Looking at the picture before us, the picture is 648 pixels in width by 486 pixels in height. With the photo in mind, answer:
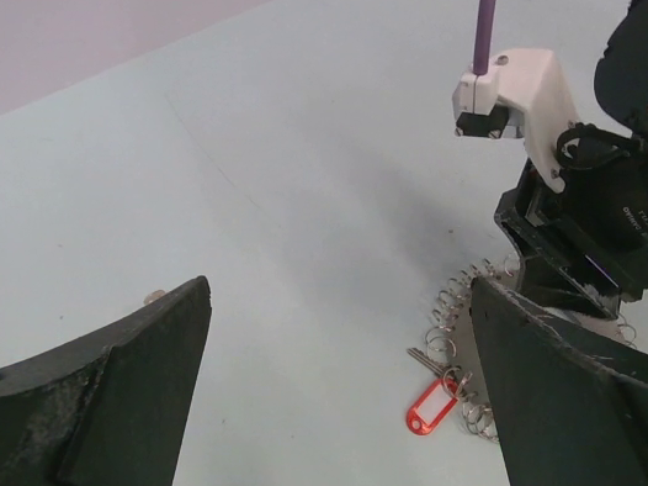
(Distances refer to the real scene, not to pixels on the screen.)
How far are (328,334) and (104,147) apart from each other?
34.3cm

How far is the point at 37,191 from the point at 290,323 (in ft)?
1.053

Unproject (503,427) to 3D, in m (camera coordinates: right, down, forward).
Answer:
(0.045, 0.047, 0.120)

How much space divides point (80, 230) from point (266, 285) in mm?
205

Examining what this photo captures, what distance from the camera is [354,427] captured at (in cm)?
36.3

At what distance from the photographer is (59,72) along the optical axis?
59.3 cm

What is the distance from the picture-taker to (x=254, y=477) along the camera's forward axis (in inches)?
13.84

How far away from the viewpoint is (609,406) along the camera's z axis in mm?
71

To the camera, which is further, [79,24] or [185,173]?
[79,24]

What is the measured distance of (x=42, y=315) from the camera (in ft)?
1.443

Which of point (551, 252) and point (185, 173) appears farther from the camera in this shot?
point (185, 173)

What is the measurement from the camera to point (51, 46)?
56.7 cm

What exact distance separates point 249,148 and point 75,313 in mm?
235

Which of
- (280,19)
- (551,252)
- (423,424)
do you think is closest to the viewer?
(551,252)

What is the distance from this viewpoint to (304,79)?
1.897 ft

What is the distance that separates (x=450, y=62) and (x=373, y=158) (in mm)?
179

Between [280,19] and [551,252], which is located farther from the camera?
[280,19]

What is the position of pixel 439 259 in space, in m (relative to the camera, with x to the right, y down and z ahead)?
(0.104, 0.015, 0.431)

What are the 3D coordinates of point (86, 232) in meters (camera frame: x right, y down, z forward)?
(-0.235, -0.011, 0.485)

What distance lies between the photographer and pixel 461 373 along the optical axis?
373 millimetres

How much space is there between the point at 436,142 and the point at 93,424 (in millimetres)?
472

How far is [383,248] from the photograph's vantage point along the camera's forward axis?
17.43 inches

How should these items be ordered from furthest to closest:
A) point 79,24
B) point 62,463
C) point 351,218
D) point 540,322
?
point 79,24 > point 351,218 > point 540,322 > point 62,463
